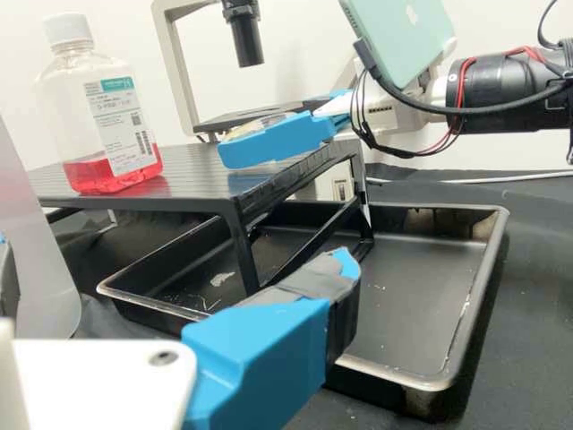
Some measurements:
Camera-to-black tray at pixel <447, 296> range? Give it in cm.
It's roughly 39.0 centimetres from the lens.

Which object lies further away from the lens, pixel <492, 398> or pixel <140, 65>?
Pixel <140, 65> is further.

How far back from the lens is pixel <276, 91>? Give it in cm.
91.0 centimetres.

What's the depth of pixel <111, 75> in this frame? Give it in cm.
Maybe 38.2 centimetres.

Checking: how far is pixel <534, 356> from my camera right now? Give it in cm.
Looks like 30.3 centimetres.

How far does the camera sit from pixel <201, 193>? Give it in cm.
It's roughly 31.6 centimetres from the lens.

